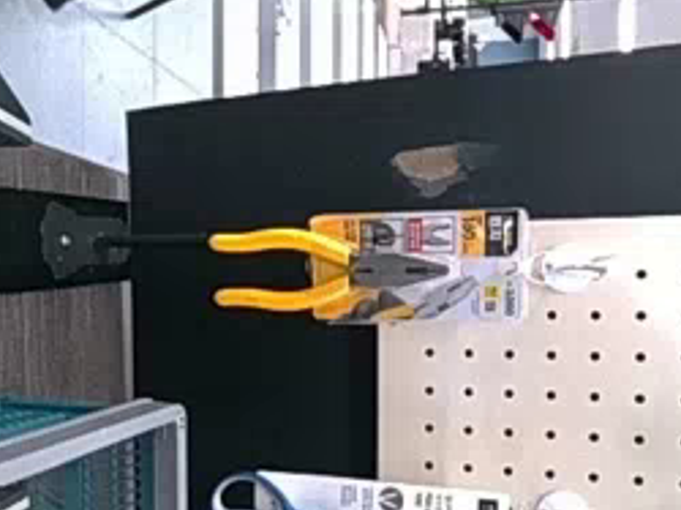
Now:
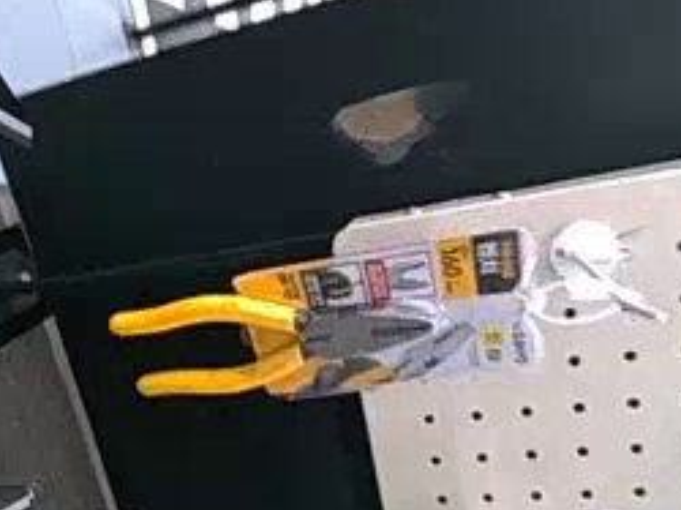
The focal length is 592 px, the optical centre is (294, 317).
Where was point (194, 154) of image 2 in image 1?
[282, 168]
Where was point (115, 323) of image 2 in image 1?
[215, 240]
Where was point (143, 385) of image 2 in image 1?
[219, 296]
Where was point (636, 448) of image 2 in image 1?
[593, 437]
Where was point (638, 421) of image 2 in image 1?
[597, 412]
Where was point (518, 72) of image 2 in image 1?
[535, 145]
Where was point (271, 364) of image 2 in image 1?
[323, 288]
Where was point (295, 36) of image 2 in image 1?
[371, 98]
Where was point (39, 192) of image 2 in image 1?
[151, 179]
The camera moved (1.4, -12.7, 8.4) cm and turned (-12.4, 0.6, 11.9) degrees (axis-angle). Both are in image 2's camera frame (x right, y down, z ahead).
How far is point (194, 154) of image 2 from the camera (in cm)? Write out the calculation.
Same point in image 1: (282, 168)
Lens distortion: small
Without the rotation = (282, 168) rotated by (12.4, -0.6, -11.9) degrees = (228, 29)
Parallax in y = 29 - 154 = -125 px
Pixels from centre = 29 - 317 = -288 px
Depth = (focal length * move down - pixels from centre * move ahead) / parallax = (592 * (-12.7) - (-288) * 8.4) / (-125) = (-7518.4 - (-2419.2)) / (-125) = -5099.2 / (-125) = 40.8 cm
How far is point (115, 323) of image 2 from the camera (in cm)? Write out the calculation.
Same point in image 1: (215, 240)
Lens distortion: small
Without the rotation = (215, 240) rotated by (12.4, -0.6, -11.9) degrees = (176, 125)
Parallax in y = 125 - 323 = -198 px
Pixels from centre = 125 - 317 = -192 px
Depth = (focal length * move down - pixels from centre * move ahead) / parallax = (592 * (-12.7) - (-192) * 8.4) / (-198) = (-7518.4 - (-1612.8)) / (-198) = -5905.6 / (-198) = 29.8 cm
